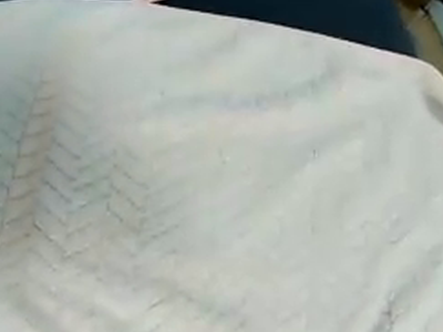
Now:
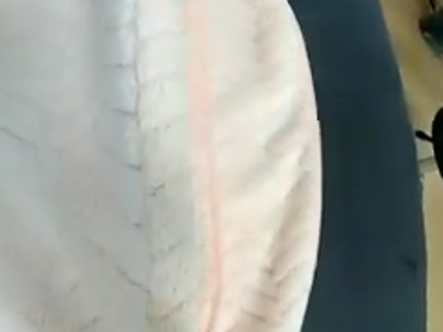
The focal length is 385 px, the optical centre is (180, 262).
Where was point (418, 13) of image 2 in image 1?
out of view
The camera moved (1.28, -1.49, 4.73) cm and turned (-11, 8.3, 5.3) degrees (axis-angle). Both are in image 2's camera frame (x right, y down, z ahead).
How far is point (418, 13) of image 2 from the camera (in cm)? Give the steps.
In image 1: out of view, so can't triangulate
Depth ~ 121.0 cm
